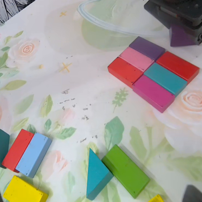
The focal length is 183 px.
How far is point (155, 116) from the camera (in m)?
0.276
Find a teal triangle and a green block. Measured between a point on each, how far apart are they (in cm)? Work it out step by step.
Teal triangle: at (98, 175), depth ≈ 22.9 cm
Green block: at (125, 171), depth ≈ 23.6 cm
Offset in the image plane ≈ 3.6 cm
Depth offset = 23.6 - 22.9 = 0.7 cm
Straight-line distance = √(offset in the image plane² + depth offset²) = √(3.6² + 0.7²) = 3.7 cm
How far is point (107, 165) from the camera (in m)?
0.246
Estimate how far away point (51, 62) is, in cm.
40.4
